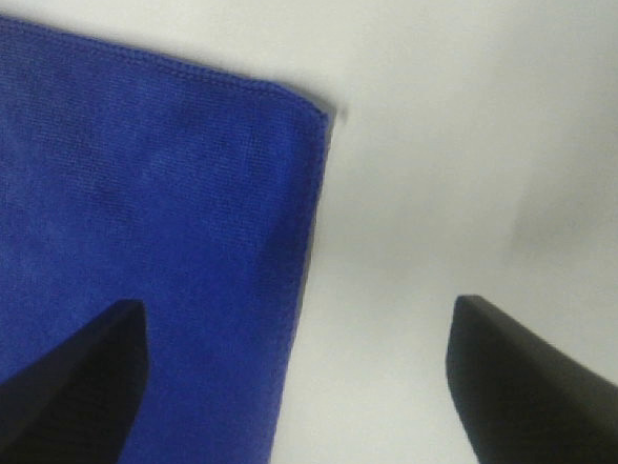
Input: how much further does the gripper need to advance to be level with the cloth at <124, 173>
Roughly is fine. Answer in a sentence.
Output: The approach-axis offset between the TCP and the cloth at <124, 173> is 8 cm.
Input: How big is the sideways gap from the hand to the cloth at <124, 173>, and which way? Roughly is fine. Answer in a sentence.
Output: The lateral shift required before the jaws line up with the cloth at <124, 173> is 6 cm left.
